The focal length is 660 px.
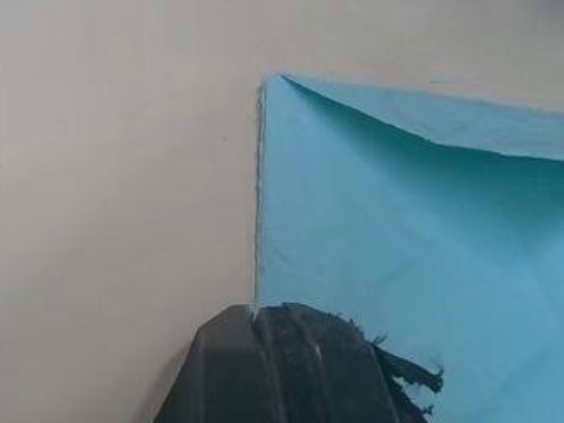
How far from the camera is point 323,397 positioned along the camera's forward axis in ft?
0.215

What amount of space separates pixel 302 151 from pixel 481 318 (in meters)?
0.042

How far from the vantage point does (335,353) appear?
72mm

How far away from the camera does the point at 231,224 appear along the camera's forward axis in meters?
0.117

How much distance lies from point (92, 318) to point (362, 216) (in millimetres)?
48

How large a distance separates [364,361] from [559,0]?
15.4 cm

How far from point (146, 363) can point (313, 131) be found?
0.054 metres

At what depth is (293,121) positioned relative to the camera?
0.423 feet

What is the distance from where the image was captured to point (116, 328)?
0.327 feet

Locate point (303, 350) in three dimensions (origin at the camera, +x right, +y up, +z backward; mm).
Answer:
(2, -15, -72)

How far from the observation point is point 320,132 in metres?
0.124

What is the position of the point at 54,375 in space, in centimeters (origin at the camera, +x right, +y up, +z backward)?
(-3.4, -2.4, -9.3)

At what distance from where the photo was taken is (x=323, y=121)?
0.127 metres

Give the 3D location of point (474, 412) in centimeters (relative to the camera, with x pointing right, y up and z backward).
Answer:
(2.8, -2.9, -9.6)

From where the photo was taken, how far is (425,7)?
0.581 feet

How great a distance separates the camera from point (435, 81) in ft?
0.515

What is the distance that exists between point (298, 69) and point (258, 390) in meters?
0.097

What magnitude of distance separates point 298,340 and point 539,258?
61mm
